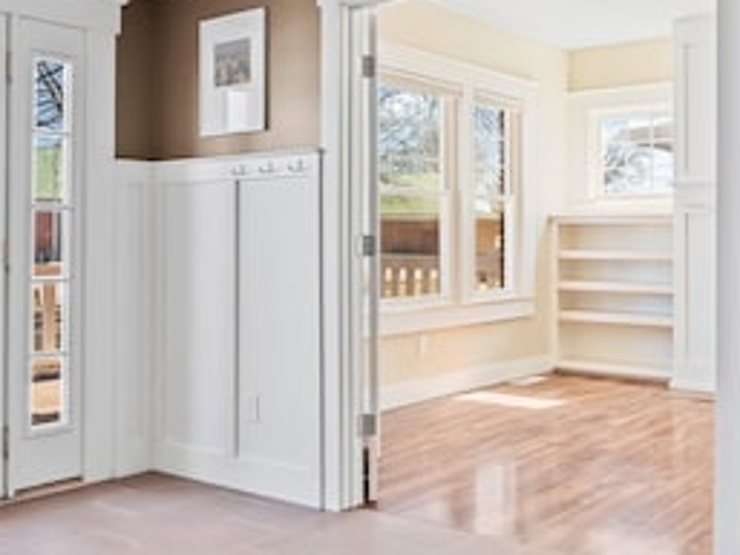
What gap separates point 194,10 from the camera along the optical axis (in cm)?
453

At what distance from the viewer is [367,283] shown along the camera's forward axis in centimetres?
398

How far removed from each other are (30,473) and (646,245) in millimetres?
4727

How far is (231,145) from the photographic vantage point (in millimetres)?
4356

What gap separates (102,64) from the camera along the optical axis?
4.45 metres

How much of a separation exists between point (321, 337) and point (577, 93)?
424cm

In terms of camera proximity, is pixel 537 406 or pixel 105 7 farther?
pixel 537 406

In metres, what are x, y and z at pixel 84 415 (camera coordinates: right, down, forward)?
(-1.27, 0.62, 4.44)

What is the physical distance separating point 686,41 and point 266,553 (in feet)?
14.7

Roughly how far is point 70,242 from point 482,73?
324 centimetres

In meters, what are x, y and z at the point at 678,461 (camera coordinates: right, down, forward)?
(1.53, 0.91, 4.61)

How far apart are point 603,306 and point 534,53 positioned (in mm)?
2043

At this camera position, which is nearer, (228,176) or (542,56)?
(228,176)

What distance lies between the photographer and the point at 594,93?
7275mm

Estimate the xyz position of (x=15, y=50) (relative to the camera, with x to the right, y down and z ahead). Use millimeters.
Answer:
(-1497, -977, 4119)

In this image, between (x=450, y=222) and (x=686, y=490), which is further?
(x=450, y=222)

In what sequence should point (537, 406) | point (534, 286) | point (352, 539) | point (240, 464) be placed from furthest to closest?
point (534, 286) > point (537, 406) > point (240, 464) > point (352, 539)

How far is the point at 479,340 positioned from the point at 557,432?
1.54 m

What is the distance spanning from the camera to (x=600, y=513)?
383cm

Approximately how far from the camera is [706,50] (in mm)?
6101

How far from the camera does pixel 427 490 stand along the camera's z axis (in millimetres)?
4228

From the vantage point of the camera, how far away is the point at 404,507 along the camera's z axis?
3983 mm

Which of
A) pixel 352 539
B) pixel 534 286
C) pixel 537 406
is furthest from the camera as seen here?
pixel 534 286
